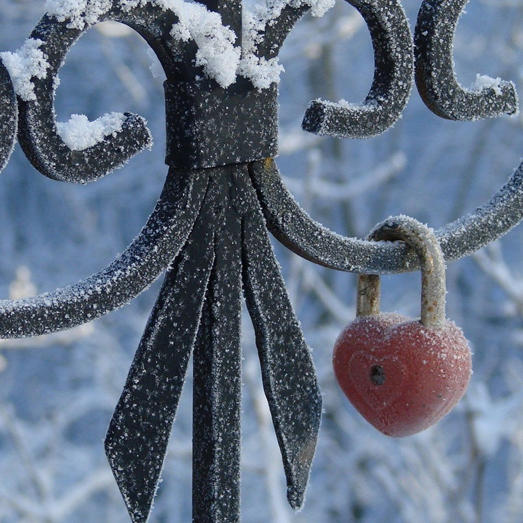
Q: The red padlock at column 403, row 346 length, in m? Format: JSON
A: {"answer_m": 0.077}
Q: Any idea how wide the red padlock at column 403, row 346 is, in m? Format: JSON
A: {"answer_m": 0.047}
Q: What depth would a depth sensor at the camera report for the red padlock at column 403, row 346, in m? Format: JSON
A: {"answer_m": 0.462}
Q: How wide do my fingers need to spread to hold the iron fence bar at column 220, row 368, in m? Format: JSON
A: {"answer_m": 0.015}
